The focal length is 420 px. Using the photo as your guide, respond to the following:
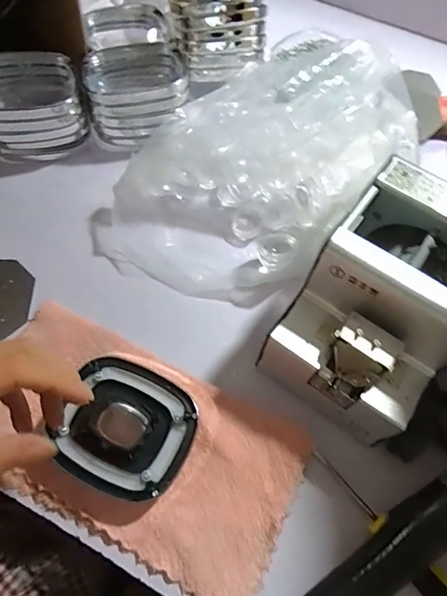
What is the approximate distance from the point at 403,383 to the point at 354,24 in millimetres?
669

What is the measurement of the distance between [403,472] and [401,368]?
100mm

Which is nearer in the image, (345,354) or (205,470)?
(345,354)

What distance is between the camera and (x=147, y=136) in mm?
499

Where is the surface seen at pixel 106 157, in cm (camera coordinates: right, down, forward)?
(-14.4, -17.4, 51.6)

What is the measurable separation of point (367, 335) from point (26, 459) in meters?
0.25

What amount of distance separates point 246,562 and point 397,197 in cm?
31.4

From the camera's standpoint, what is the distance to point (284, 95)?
1.581 ft

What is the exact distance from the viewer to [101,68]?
50.5cm

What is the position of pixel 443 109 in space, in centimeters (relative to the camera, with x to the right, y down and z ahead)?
(30.8, -26.3, 58.2)

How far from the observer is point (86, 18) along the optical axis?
0.56 meters

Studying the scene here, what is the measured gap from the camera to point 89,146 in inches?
20.42

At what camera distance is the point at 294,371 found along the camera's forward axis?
0.39 meters

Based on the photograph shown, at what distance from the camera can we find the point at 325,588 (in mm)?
304

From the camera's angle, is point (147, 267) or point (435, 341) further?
point (147, 267)

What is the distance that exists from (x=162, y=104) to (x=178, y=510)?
0.41 metres

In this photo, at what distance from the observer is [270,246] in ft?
1.42

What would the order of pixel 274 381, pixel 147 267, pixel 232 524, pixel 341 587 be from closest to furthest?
pixel 341 587, pixel 232 524, pixel 274 381, pixel 147 267

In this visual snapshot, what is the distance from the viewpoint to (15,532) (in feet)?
1.32

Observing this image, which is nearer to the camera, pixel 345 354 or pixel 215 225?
pixel 345 354

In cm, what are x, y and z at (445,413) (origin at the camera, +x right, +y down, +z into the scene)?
(19.5, 10.1, 36.7)

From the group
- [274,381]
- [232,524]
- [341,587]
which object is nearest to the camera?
[341,587]

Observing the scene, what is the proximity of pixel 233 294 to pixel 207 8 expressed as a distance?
0.36 metres
